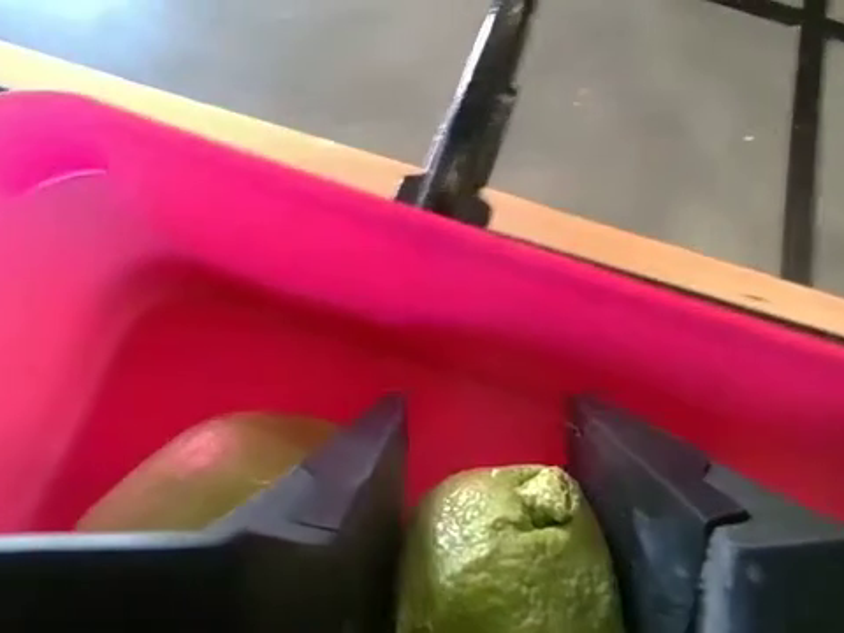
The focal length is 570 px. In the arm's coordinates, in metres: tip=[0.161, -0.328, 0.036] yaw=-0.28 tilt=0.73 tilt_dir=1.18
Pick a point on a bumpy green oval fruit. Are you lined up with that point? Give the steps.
Bumpy green oval fruit: pixel (507, 549)
Spot straight below the gripper: (470, 443)
Gap right in the picture ≈ -0.005 m (measured in the arm's xy plane; from this camera angle, the point appears right of the landing spot)
Gap up in the picture ≈ -0.023 m
Picture right, in the arm's axes = (cos(yaw), sin(yaw)) = (cos(-0.28), sin(-0.28)) = (0.961, -0.276)
Picture up, in the arm's axes = (-sin(yaw), cos(yaw)) = (0.276, 0.961)
Move = gap right × picture right + gap up × picture up = -0.005 × (0.961, -0.276) + (-0.023) × (0.276, 0.961) = (-0.011, -0.021) m
Target = tip + move = (0.161, -0.328) + (-0.011, -0.021) = (0.150, -0.349) m
Length of the move = √((-0.011)² + (-0.021)²) = 0.024 m
Lined up (within 0.02 m)? 0.024 ≥ 0.02, so no
